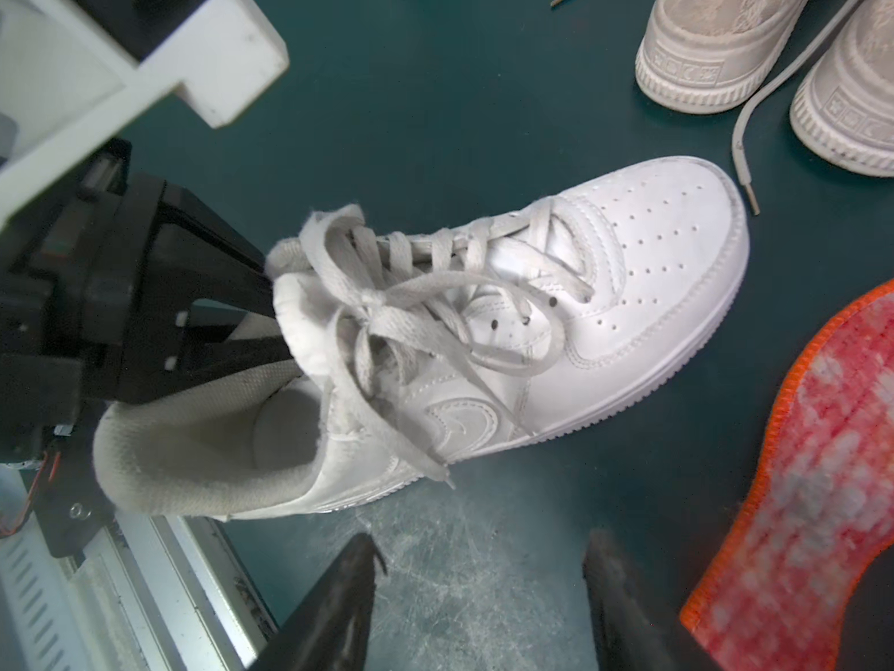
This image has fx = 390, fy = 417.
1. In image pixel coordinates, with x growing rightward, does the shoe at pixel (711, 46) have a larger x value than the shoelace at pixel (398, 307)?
yes
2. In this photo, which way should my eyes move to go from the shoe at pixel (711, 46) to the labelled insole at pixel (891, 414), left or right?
right
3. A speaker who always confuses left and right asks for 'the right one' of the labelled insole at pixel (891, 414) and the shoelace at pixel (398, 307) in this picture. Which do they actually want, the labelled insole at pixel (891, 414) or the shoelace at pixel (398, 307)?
the shoelace
